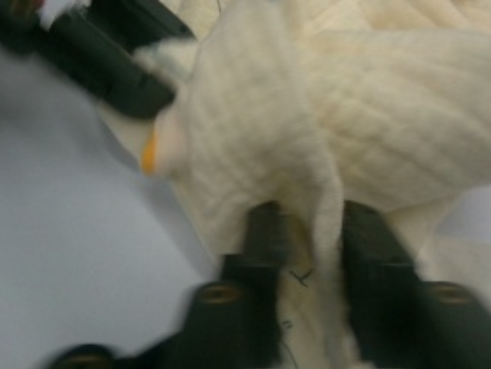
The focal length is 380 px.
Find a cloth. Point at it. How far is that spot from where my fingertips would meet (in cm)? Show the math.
Where the fingertips would meet: at (306, 232), depth ≈ 11.2 cm
Cloth: at (348, 97), depth ≈ 9.4 cm
Ahead = object depth - fingertip depth = 9.4 - 11.2 = -1.8 cm
Right of the fingertips ≈ 0.9 cm
Down from the fingertips ≈ -3.4 cm
Distance = √(ahead² + right² + down²) = √((-1.8)² + 0.9² + (-3.4)²) = 4.0 cm
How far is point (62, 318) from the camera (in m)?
0.14
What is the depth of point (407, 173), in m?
0.09
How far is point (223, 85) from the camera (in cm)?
9.5
